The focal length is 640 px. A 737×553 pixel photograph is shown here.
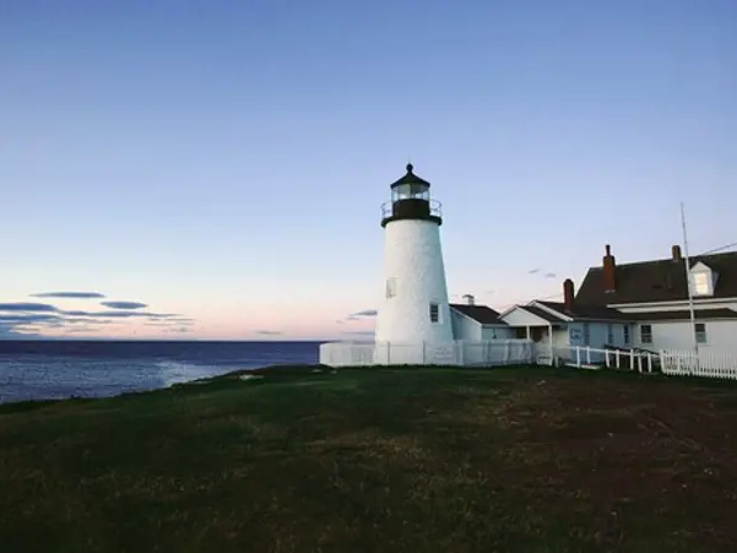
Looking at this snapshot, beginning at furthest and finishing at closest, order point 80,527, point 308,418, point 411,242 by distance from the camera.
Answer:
point 411,242
point 308,418
point 80,527

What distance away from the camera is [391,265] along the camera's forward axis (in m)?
30.2

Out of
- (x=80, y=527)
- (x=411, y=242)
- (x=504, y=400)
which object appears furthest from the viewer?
(x=411, y=242)

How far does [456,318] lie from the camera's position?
32.3m

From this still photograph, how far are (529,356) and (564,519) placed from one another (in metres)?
23.5

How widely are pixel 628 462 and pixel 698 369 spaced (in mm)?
17028

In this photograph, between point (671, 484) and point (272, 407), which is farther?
point (272, 407)

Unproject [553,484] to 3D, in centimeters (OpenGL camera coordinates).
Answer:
(279, -315, -980)

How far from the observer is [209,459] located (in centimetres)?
1060

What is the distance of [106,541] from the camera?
24.3ft

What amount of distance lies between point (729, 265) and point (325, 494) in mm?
33617

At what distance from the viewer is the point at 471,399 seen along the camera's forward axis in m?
16.9

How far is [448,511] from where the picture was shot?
337 inches

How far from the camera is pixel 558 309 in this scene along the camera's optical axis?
32.0 m

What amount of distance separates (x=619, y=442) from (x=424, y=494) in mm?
5186

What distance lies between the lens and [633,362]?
2872 cm

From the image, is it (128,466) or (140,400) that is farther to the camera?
(140,400)

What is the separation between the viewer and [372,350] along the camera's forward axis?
2923 centimetres

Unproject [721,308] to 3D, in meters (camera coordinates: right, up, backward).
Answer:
(18.26, -1.65, -33.75)

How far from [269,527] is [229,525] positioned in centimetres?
49

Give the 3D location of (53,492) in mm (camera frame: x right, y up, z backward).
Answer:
(-4370, -2993, -8843)

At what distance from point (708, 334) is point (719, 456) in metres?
23.9
